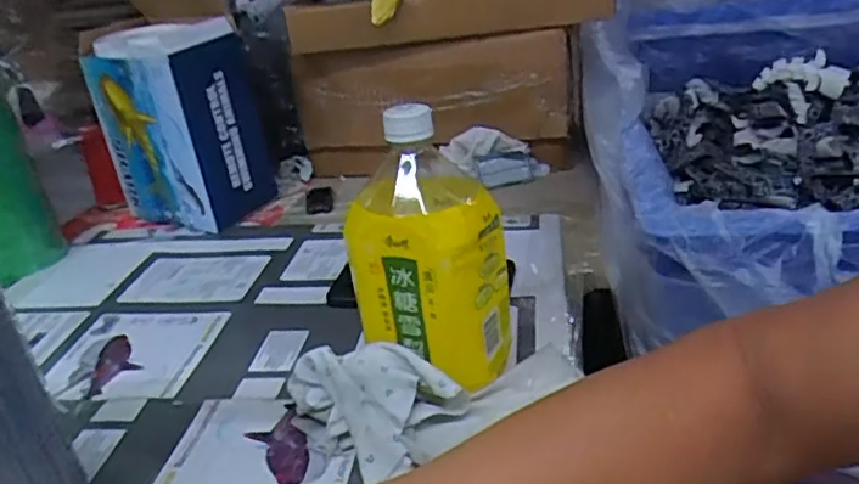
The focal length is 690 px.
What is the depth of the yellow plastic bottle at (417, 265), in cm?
47.9
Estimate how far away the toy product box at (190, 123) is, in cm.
82.2
